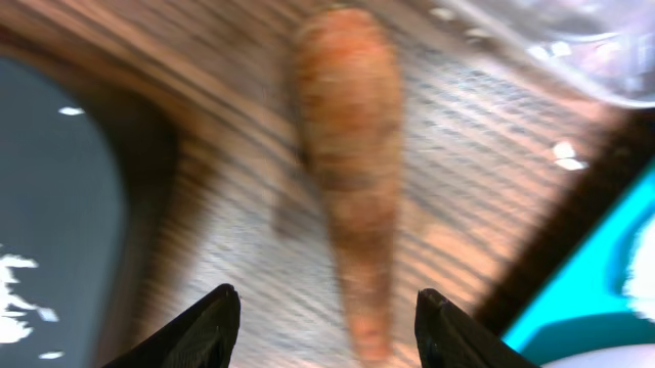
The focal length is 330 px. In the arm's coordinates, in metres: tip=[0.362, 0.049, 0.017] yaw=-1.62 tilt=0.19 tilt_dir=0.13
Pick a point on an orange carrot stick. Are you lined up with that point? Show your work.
Orange carrot stick: pixel (346, 65)
Where the gripper would land: (328, 261)
Error right in the image ≈ 0.005 m
Error up in the image ≈ 0.065 m
Image right, in the arm's axes = (cos(yaw), sin(yaw)) = (cos(-1.62), sin(-1.62)) = (-0.049, -0.999)
Image up, in the arm's axes = (-sin(yaw), cos(yaw)) = (0.999, -0.049)
Move = error right · image right + error up · image up = 0.005 · (-0.049, -0.999) + 0.065 · (0.999, -0.049) = (0.065, -0.008) m
New position = tip + move = (0.362, 0.049) + (0.065, -0.008) = (0.427, 0.041) m
Distance to move = √(0.065² + (-0.008)²) = 0.065 m
Lined up (within 0.02 m)? 0.065 ≥ 0.02, so no
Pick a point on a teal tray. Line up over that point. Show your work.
Teal tray: pixel (578, 320)
Where the gripper would land: (328, 261)
Error right in the image ≈ 0.090 m
Error up in the image ≈ -0.019 m
Image right, in the arm's axes = (cos(yaw), sin(yaw)) = (cos(-1.62), sin(-1.62)) = (-0.049, -0.999)
Image up, in the arm's axes = (-sin(yaw), cos(yaw)) = (0.999, -0.049)
Move = error right · image right + error up · image up = 0.090 · (-0.049, -0.999) + (-0.019) · (0.999, -0.049) = (-0.023, -0.089) m
New position = tip + move = (0.362, 0.049) + (-0.023, -0.089) = (0.339, -0.040) m
Distance to move = √((-0.023)² + (-0.089)²) = 0.092 m
Already lined up (within 0.02 m)? 0.092 ≥ 0.02, so no
